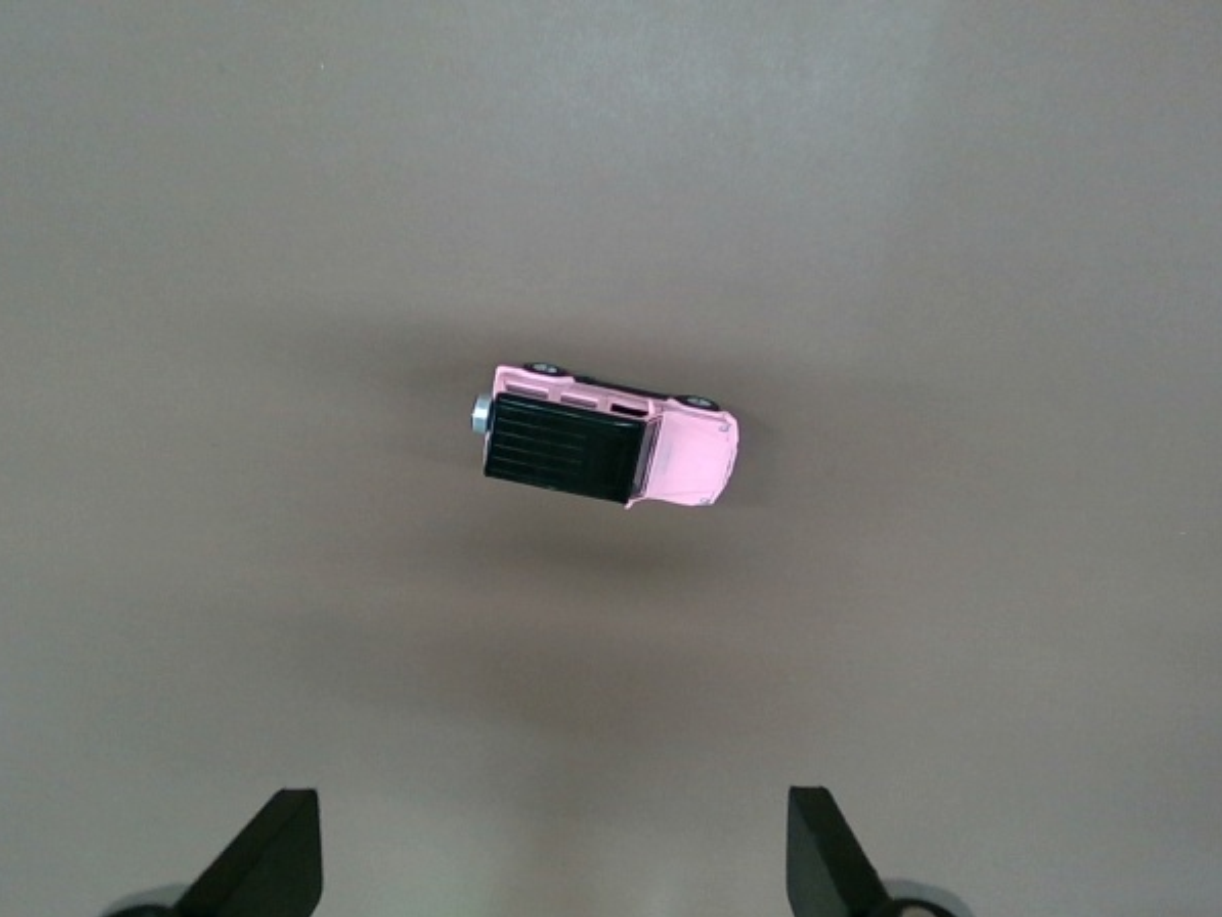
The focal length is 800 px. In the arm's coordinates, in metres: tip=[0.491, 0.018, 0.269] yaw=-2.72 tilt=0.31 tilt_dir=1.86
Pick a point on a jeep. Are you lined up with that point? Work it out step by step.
Jeep: at (604, 439)
Going straight down, the gripper lands at: (602, 445)
Error right in the image: about 0.001 m
Error up in the image: about 0.004 m
Image right, in the arm's axes = (cos(yaw), sin(yaw)) = (cos(-2.72), sin(-2.72)) = (-0.912, -0.409)
Image up, in the arm's axes = (-sin(yaw), cos(yaw)) = (0.409, -0.912)
Move = error right * image right + error up * image up = 0.001 * (-0.912, -0.409) + 0.004 * (0.409, -0.912) = (0.001, -0.004) m
Goal = tip + move = (0.491, 0.018) + (0.001, -0.004) = (0.492, 0.014) m
Distance to move = sqrt(0.001^2 + (-0.004)^2) = 0.004 m
Lined up (within 0.02 m)? 0.004 < 0.02, so yes
